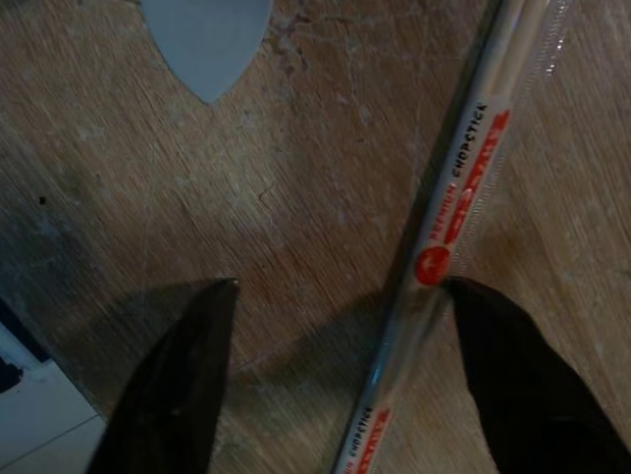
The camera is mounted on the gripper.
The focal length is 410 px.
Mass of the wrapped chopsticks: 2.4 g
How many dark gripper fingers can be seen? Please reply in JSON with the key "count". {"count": 2}
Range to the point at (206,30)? 8.9 cm
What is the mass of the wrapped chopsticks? The wrapped chopsticks have a mass of 2.4 g.
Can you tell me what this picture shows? A robot's or hand-held gripper's two dark fingers are over a worn wooden surface with a wrapped pair of chopsticks on it and a pale, pointed object near the top edge.
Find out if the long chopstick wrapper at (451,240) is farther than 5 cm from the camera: yes
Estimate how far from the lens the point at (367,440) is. 12.6 cm
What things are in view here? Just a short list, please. Wrapped chopsticks, pale pointed object, wooden surface, gripper fingers
